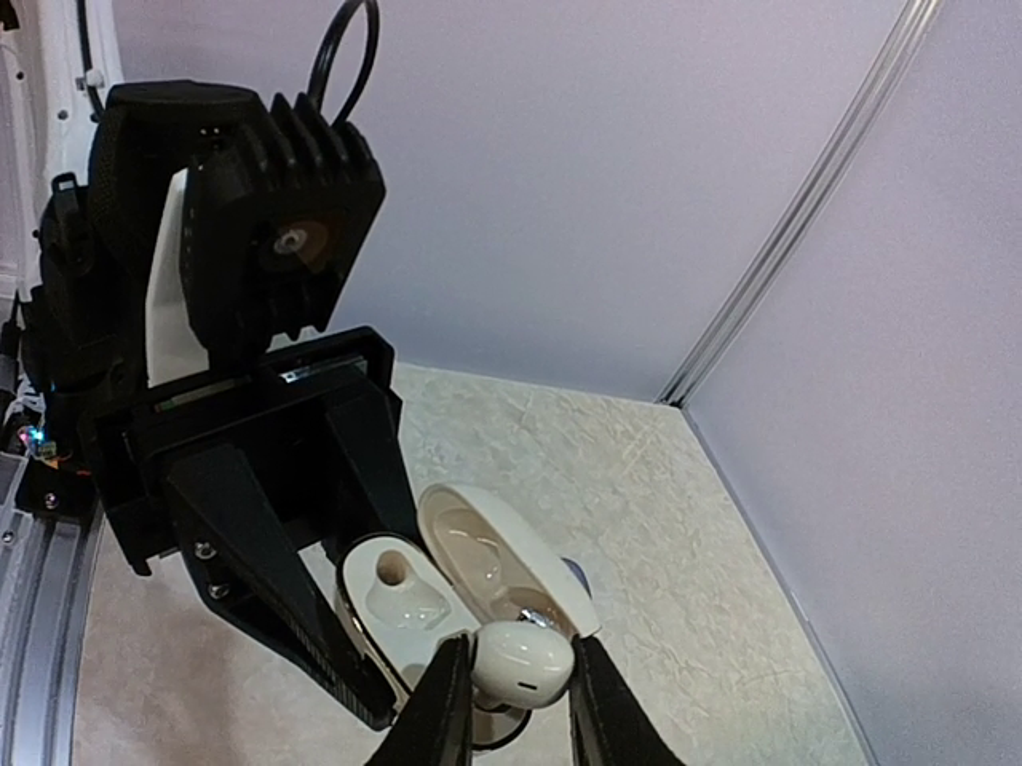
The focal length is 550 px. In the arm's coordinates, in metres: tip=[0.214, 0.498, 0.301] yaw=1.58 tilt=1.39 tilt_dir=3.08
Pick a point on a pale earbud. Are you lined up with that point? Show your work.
Pale earbud: at (522, 666)
Going straight down, the gripper lands at: (519, 661)
Error right in the image ≈ -0.003 m
Error up in the image ≈ -0.006 m
Image right, in the arm's axes = (cos(yaw), sin(yaw)) = (cos(1.58), sin(1.58)) = (-0.009, 1.000)
Image up, in the arm's axes = (-sin(yaw), cos(yaw)) = (-1.000, -0.009)
Move = error right × image right + error up × image up = -0.003 × (-0.009, 1.000) + (-0.006) × (-1.000, -0.009) = (0.006, -0.003) m
New position = tip + move = (0.214, 0.498) + (0.006, -0.003) = (0.220, 0.495) m
Length of the move = √(0.006² + (-0.003)²) = 0.007 m
Lined up (within 0.02 m)? 0.007 < 0.02, so yes
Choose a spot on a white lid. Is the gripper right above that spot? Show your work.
White lid: at (502, 567)
Going straight down, the gripper lands at: (519, 661)
Error right in the image ≈ -0.003 m
Error up in the image ≈ 0.022 m
Image right, in the arm's axes = (cos(yaw), sin(yaw)) = (cos(1.58), sin(1.58)) = (-0.009, 1.000)
Image up, in the arm's axes = (-sin(yaw), cos(yaw)) = (-1.000, -0.009)
Move = error right × image right + error up × image up = -0.003 × (-0.009, 1.000) + 0.022 × (-1.000, -0.009) = (-0.022, -0.003) m
New position = tip + move = (0.214, 0.498) + (-0.022, -0.003) = (0.192, 0.495) m
Length of the move = √((-0.022)² + (-0.003)²) = 0.022 m
Lined up (within 0.02 m)? 0.022 ≥ 0.02, so no
